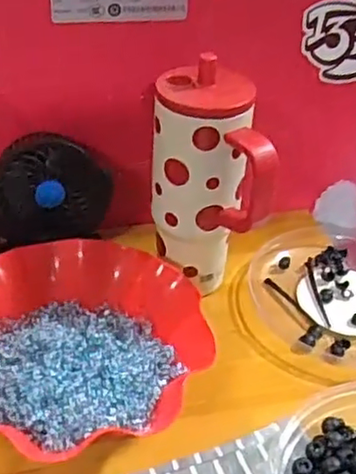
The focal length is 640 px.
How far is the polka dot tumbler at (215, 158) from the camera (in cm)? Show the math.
Edge pixels: (207, 52), (207, 295)
Physical span ≈ 22.0 cm
Span in the image = 295 - 52 = 243 px
Distance from the camera = focal length * physical span / span in the image = 640 * 22.0 / 243 = 57.9 cm
